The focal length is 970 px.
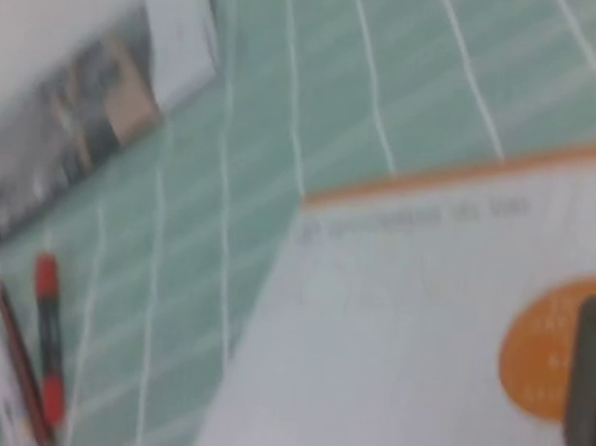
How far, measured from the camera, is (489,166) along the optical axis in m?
0.377

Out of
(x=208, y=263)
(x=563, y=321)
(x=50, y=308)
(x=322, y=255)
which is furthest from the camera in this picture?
(x=50, y=308)

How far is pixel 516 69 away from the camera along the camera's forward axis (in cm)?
43.1

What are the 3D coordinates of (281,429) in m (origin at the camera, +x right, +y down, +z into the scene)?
(-0.006, 0.074, 0.351)

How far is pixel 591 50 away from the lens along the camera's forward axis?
40.7 cm

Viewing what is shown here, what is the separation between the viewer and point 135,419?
0.440 metres

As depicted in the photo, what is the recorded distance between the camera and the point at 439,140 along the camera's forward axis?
43.1cm

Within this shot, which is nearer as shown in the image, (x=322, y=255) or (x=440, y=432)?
(x=440, y=432)

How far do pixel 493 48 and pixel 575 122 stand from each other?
81mm

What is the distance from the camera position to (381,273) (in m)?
0.372

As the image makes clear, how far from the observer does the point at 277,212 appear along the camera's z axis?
47.5 centimetres

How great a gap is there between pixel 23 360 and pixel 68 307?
3.8cm

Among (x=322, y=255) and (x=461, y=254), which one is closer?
(x=461, y=254)

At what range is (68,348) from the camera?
1.702 feet

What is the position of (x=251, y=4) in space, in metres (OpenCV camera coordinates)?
(-0.032, -0.151, 0.661)

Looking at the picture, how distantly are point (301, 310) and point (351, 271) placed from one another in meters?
0.025

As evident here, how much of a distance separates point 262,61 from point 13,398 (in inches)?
9.66

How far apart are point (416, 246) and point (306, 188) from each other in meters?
0.114

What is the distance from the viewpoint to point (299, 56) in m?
0.567

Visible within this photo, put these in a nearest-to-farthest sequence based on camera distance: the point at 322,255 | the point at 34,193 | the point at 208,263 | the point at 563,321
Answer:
the point at 563,321, the point at 322,255, the point at 208,263, the point at 34,193

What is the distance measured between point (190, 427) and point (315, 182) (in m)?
0.133

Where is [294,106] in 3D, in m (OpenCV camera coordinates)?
(-0.002, -0.064, 0.533)

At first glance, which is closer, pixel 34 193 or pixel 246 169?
pixel 246 169
